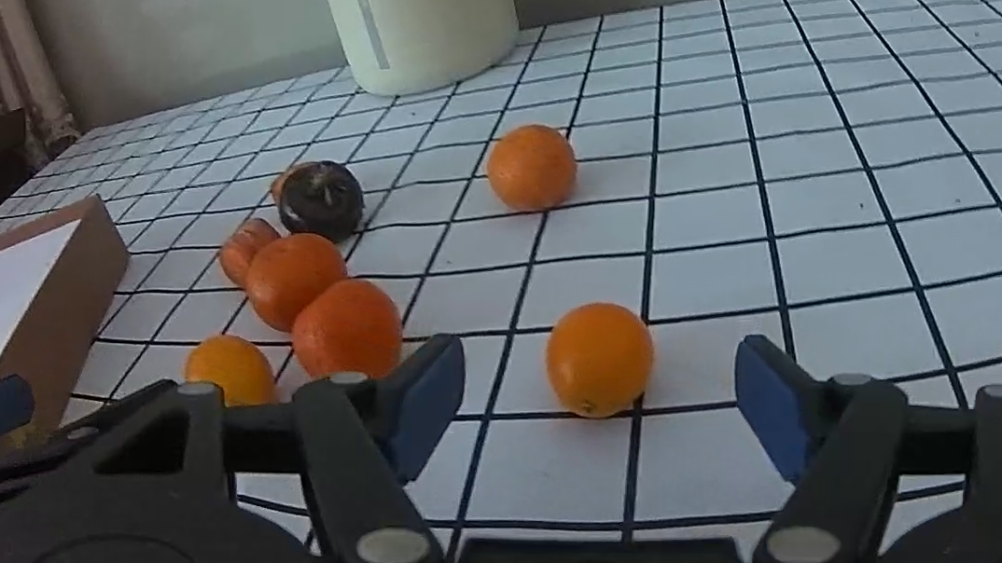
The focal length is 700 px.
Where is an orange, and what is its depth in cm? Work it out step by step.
Pixel: (600, 358)
Endpoints: (599, 302), (599, 418)
Apparent size = 418 − 302 = 116 px
True size ≈ 3.3 cm
Depth = focal length × true size / apparent size = 700 × 3.3 / 116 = 19.9 cm
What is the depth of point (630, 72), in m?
0.428
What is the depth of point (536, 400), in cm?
20.9
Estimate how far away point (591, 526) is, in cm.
16.5
